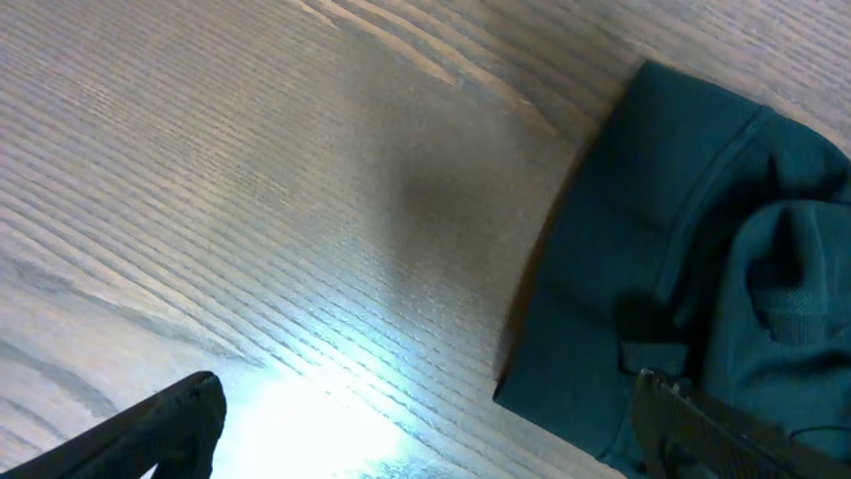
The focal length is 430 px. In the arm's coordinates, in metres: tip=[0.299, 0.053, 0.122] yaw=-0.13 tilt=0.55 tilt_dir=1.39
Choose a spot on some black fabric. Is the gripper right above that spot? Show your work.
Black fabric: pixel (693, 280)
Where the gripper would land: (419, 327)
Gap right in the image ≈ 0.137 m
Gap up in the image ≈ 0.026 m
Image right, in the arm's axes = (cos(yaw), sin(yaw)) = (cos(-0.13), sin(-0.13)) = (0.992, -0.130)
Image up, in the arm's axes = (-sin(yaw), cos(yaw)) = (0.130, 0.992)
Move = gap right · image right + gap up · image up = 0.137 · (0.992, -0.130) + 0.026 · (0.130, 0.992) = (0.139, 0.008) m
New position = tip + move = (0.299, 0.053) + (0.139, 0.008) = (0.438, 0.061) m
Length of the move = √(0.139² + 0.008²) = 0.139 m
Lined up (within 0.02 m)? 0.139 ≥ 0.02, so no
